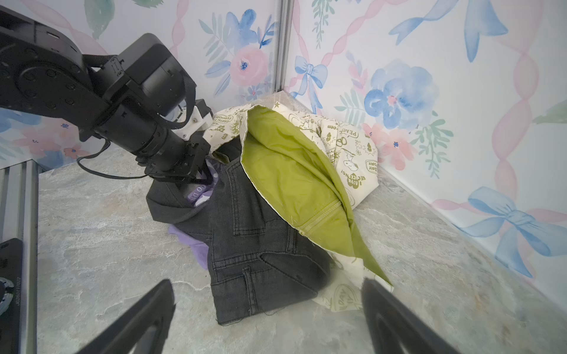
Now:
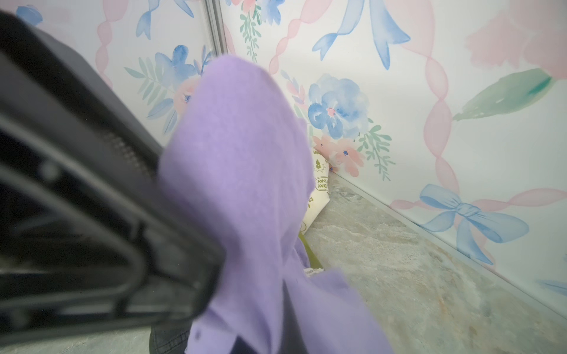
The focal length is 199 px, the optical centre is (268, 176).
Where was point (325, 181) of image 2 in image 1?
[375, 165]
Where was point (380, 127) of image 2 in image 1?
[444, 122]
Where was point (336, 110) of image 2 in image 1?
[398, 98]
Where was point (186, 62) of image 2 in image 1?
[251, 28]
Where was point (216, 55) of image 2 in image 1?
[279, 27]
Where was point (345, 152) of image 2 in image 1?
[395, 144]
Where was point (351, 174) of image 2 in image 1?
[395, 167]
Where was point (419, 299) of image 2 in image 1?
[454, 291]
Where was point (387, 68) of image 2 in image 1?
[471, 60]
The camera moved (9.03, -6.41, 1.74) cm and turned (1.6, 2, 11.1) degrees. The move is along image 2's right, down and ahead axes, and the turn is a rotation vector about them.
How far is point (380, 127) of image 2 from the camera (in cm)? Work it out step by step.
Match in image 1: (444, 122)
Lens distortion: small
Corrected for the turn = (444, 122) rotated by (-1.6, -2, -11.1) degrees = (418, 98)
Disparity in x = 418 − 380 = 38 px
Pixels from centre = 418 − 268 = 150 px
Depth = (focal length × move right − pixels from centre × move ahead) / disparity = (199 × 9.03 − 150 × 1.74) / 38 = (1796.97 − 261) / 38 = 1535.97 / 38 = 40.4 cm
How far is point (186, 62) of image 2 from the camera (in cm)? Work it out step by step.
Match in image 1: (251, 28)
Lens distortion: small, but non-square pixels can throw off triangulation
Estimated depth ≈ 57.4 cm
